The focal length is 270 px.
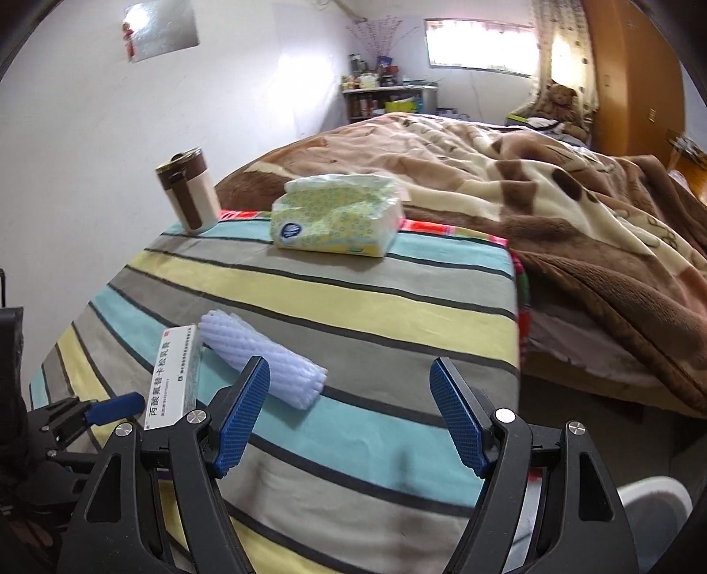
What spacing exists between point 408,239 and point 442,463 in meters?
0.23

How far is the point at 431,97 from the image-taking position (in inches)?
69.80

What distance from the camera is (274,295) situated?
0.860 feet

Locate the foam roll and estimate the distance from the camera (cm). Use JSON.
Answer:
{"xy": [264, 344], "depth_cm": 18.3}

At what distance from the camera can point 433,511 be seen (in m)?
0.11

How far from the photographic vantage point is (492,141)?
732 mm

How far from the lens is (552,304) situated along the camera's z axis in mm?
290

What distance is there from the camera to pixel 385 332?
0.21 m

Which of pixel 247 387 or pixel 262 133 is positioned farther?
pixel 262 133

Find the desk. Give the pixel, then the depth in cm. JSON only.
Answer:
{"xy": [397, 300], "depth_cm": 23.2}

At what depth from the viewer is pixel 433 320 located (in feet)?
0.69

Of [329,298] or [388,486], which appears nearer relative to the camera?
[388,486]

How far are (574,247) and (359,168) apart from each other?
20.15 inches

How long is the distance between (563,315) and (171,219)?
1467mm

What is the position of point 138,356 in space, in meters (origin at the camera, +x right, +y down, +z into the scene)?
(-0.221, 0.068, 0.221)

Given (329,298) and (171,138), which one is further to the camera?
(171,138)

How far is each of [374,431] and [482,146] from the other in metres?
0.91

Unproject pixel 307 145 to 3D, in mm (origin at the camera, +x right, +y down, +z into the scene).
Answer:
(-120, -454, 745)

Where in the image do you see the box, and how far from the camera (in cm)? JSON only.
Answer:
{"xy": [175, 375], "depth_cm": 17.1}

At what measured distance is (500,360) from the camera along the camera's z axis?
17.1cm
